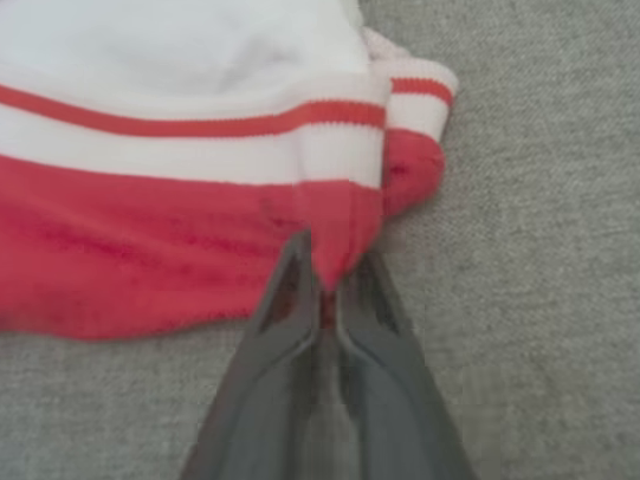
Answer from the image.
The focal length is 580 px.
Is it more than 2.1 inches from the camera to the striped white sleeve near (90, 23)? yes
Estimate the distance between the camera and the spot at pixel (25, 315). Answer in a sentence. The photo places the spot at pixel (25, 315) at a depth of 4.2 inches.
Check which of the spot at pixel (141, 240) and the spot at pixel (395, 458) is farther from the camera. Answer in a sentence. Between the spot at pixel (141, 240) and the spot at pixel (395, 458), the greater distance from the camera belongs to the spot at pixel (141, 240).
